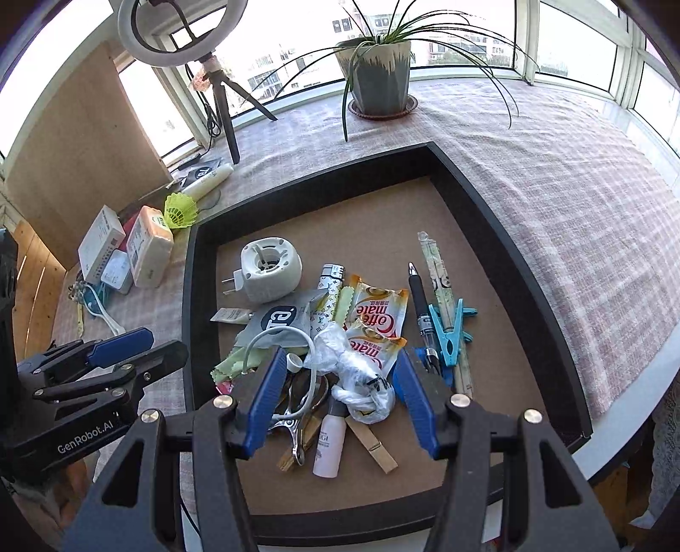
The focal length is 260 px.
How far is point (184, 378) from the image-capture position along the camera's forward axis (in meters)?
0.192

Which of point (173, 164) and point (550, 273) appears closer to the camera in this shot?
point (550, 273)

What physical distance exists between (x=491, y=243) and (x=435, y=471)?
202mm

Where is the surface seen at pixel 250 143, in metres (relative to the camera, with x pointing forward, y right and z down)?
(0.444, -0.180, -0.276)

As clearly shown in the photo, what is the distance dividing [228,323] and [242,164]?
30.2 cm

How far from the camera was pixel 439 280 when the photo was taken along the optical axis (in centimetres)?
21.1

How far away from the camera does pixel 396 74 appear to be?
0.309 m

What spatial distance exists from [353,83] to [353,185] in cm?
22.3

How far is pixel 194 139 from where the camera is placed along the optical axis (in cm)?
49.4

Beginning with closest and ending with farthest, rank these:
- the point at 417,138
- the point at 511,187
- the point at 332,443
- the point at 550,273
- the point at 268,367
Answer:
the point at 268,367 < the point at 332,443 < the point at 550,273 < the point at 511,187 < the point at 417,138

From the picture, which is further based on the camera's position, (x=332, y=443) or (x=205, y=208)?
(x=205, y=208)

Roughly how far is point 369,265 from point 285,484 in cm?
22.5

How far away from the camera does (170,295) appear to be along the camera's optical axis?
11.94 inches

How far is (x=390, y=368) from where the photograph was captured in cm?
19.6

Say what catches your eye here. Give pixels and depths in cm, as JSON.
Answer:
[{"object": "crumpled plastic bag", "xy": [361, 374], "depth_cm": 17.9}, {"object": "table", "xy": [553, 191], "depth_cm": 25.3}, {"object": "black tray", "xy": [501, 237], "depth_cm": 19.1}]

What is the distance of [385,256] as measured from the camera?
25.8cm

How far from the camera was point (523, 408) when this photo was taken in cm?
16.3

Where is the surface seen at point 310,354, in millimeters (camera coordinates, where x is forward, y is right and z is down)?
(190, -22, 54)
